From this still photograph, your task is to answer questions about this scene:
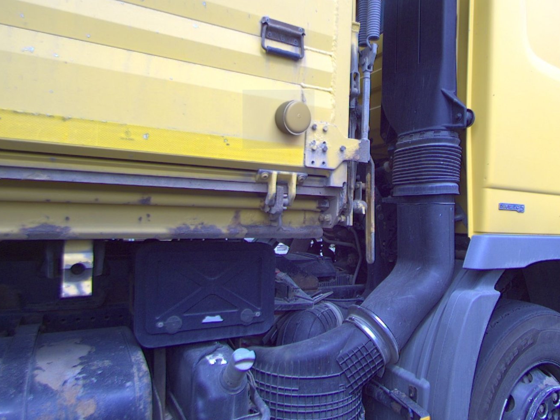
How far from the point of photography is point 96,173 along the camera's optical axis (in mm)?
1295

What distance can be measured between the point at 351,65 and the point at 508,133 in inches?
28.0

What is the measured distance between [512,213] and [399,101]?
2.05ft

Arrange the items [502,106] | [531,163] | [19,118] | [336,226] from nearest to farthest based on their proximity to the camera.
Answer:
[19,118] → [502,106] → [531,163] → [336,226]

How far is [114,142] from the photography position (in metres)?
1.30

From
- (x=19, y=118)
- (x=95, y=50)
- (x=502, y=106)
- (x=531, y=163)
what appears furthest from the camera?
(x=531, y=163)

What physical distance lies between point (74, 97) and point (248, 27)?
0.53 m

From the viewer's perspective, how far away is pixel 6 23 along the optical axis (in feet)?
3.78

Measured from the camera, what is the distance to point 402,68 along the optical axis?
6.41ft

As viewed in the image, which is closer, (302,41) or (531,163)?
(302,41)

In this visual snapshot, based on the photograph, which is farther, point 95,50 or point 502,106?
point 502,106

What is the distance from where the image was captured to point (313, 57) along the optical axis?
1215mm

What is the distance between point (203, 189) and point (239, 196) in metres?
0.10

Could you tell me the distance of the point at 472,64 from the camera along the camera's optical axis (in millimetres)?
1525

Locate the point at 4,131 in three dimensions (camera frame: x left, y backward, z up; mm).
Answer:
(690, -1143, 191)

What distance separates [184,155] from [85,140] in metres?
0.28

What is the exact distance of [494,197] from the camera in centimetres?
155

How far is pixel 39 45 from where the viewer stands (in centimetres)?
118

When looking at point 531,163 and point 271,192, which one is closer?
point 271,192

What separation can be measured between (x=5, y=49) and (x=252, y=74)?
24.9 inches

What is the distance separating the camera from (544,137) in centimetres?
159

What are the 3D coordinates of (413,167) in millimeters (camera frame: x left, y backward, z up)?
(-513, -1572, 156)

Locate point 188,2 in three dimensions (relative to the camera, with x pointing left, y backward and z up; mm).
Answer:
(228, -1092, 505)
